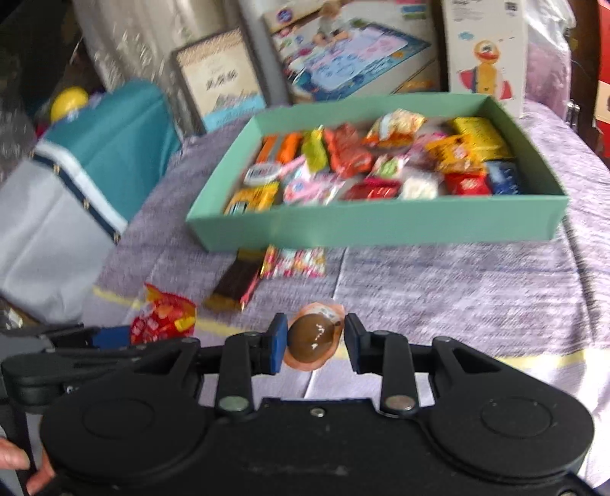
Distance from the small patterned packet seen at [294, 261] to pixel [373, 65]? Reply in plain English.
The direct distance between pixel [373, 65] and the small patterned packet seen at [294, 261] works out to 16.6 inches.
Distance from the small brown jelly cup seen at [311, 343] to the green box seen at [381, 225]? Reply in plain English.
The direct distance between the green box seen at [381, 225] and the small brown jelly cup seen at [311, 343] works out to 5.5 inches.
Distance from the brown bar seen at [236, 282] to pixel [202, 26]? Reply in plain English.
The direct distance between pixel [202, 26] and the brown bar seen at [236, 282] works out to 22.9 inches.
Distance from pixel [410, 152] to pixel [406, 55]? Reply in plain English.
The direct distance between pixel [406, 55] and pixel [410, 152] works out to 10.0 inches.
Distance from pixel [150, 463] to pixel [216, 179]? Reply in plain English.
The direct distance between pixel [216, 179] and pixel [150, 463] works out to 13.0 inches.
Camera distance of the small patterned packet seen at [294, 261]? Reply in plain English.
The scene depth at the small patterned packet seen at [294, 261] is 10.2 inches.
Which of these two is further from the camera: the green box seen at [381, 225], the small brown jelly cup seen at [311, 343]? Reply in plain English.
Comparing the small brown jelly cup seen at [311, 343] and the green box seen at [381, 225], the more distant object is the green box.
